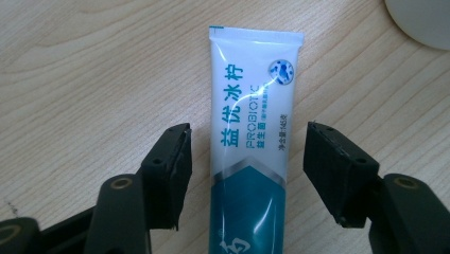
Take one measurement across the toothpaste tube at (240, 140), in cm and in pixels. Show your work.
Real size ≈ 3.5 cm
Endpoints: (211, 140), (289, 140)
Apparent size = 289 - 211 = 78 px
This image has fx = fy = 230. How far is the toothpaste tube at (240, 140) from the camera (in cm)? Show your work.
Depth = focal length × real size / apparent size = 230 × 3.5 / 78 = 10.3 cm
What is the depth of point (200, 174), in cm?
12.0
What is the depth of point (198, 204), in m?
0.119
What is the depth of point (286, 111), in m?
0.106
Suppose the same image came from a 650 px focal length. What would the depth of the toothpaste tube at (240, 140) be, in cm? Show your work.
Depth = focal length × real size / apparent size = 650 × 3.5 / 78 = 29.2 cm
